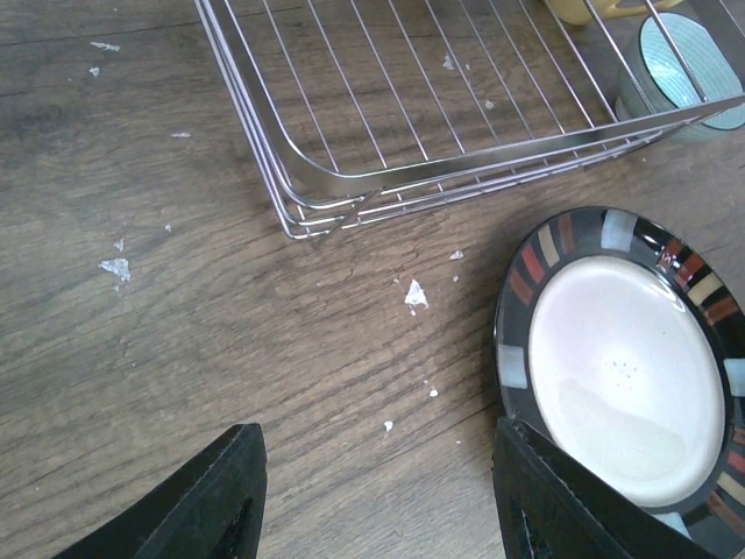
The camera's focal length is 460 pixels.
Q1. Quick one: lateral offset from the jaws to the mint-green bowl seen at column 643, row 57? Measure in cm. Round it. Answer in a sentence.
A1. Taken left-right from the claw, the mint-green bowl seen at column 643, row 57 is located 20 centimetres to the right.

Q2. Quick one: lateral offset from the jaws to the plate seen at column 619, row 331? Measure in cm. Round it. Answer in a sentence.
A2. Taken left-right from the claw, the plate seen at column 619, row 331 is located 16 centimetres to the right.

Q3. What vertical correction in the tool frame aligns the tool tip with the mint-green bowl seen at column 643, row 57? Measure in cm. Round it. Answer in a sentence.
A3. The up/down offset of the mint-green bowl seen at column 643, row 57 from the tool axis, in the tool frame, is 8 centimetres up.

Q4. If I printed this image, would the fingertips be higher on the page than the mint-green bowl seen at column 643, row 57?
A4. No.

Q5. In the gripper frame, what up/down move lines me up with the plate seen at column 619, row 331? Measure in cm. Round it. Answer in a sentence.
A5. For the arm to point straight at the plate seen at column 619, row 331, its up/down shift in the gripper's own frame is 9 centimetres down.

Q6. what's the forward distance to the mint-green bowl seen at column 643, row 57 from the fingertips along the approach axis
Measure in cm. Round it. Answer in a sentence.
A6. The axial distance from the jaws to the mint-green bowl seen at column 643, row 57 is 31 centimetres.

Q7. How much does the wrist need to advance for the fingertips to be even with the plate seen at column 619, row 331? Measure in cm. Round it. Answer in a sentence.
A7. The approach depth from the fingertips to the plate seen at column 619, row 331 is about 19 centimetres.

